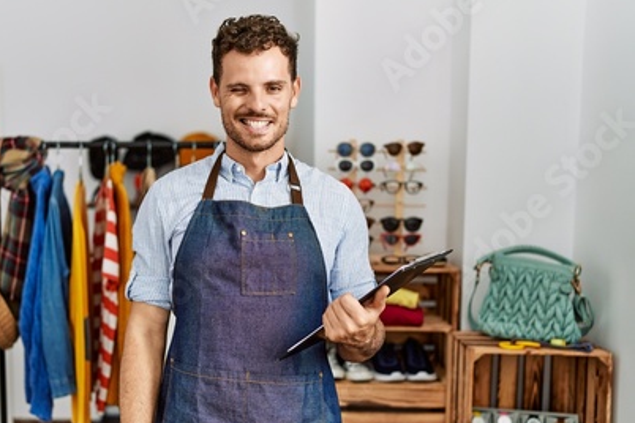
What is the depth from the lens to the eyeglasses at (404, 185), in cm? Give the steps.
Edges: (378, 187), (424, 187)
Physical size parallel to the image plane ~ 16.6 cm
Size in the image = 424 - 378 = 46 px
Focal length ~ 750 px
Depth = focal length * physical size / size in the image = 750 * 16.6 / 46 = 270.7 cm
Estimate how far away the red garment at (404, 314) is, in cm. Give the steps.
Edges: (380, 314), (424, 317)
Physical size parallel to the image plane ~ 14.7 cm
Size in the image = sqrt((424 - 380)**2 + (317 - 314)**2) = 44 px
Depth = focal length * physical size / size in the image = 750 * 14.7 / 44 = 250.6 cm
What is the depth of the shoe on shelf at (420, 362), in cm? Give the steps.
Edges: (408, 338), (425, 381)
Physical size parallel to the image plane ~ 16.0 cm
Size in the image = sqrt((425 - 408)**2 + (381 - 338)**2) = 46 px
Depth = focal length * physical size / size in the image = 750 * 16.0 / 46 = 260.9 cm
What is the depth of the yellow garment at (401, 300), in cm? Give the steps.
Edges: (388, 297), (419, 303)
Physical size parallel to the image plane ~ 11.0 cm
Size in the image = sqrt((419 - 388)**2 + (303 - 297)**2) = 32 px
Depth = focal length * physical size / size in the image = 750 * 11.0 / 32 = 257.8 cm
